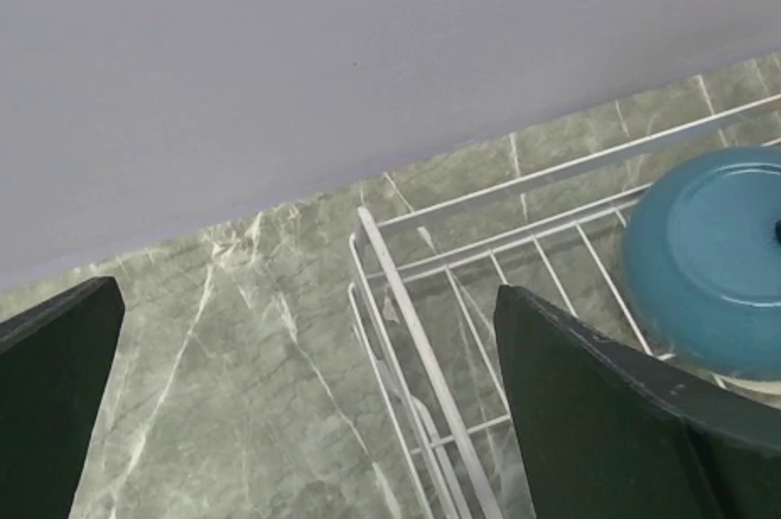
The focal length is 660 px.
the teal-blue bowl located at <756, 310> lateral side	right
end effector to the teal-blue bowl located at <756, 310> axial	7.6 centimeters
